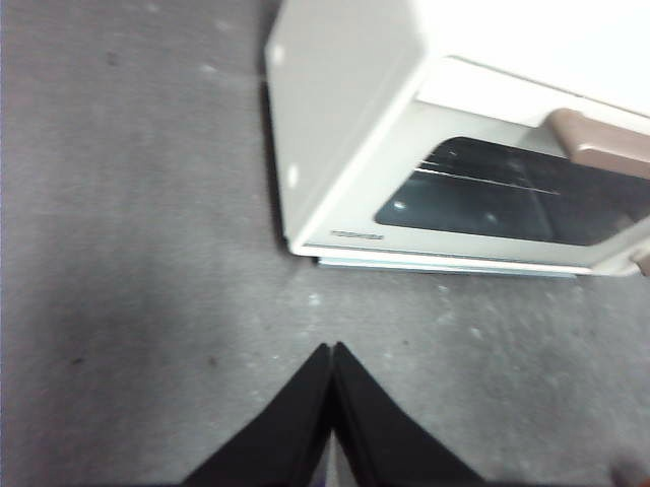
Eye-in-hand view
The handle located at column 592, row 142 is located 6.9 inches from the end effector's fingertips.
